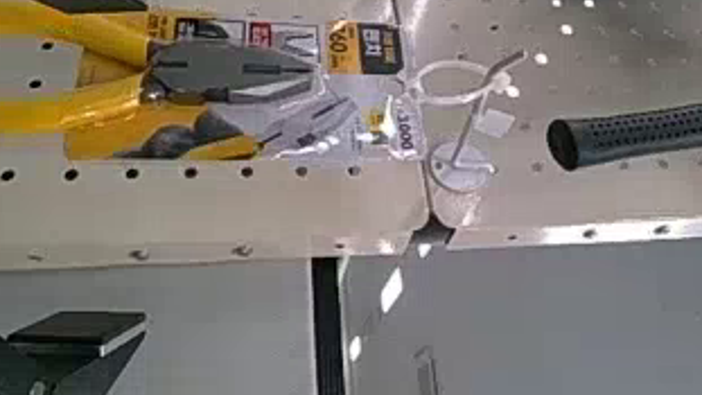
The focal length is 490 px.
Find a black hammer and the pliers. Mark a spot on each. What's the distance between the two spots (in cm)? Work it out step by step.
Black hammer: pixel (682, 127), depth ≈ 22.0 cm
Pliers: pixel (141, 82), depth ≈ 17.7 cm
Gap in the image plane ≈ 22.5 cm
Depth gap = 22.0 − 17.7 = 4.3 cm
Distance = √(gap in the image plane² + depth gap²) = √(22.5² + 4.3²) = 22.9 cm
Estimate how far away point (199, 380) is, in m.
0.233
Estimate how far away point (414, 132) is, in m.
0.200
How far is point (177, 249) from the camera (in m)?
0.243
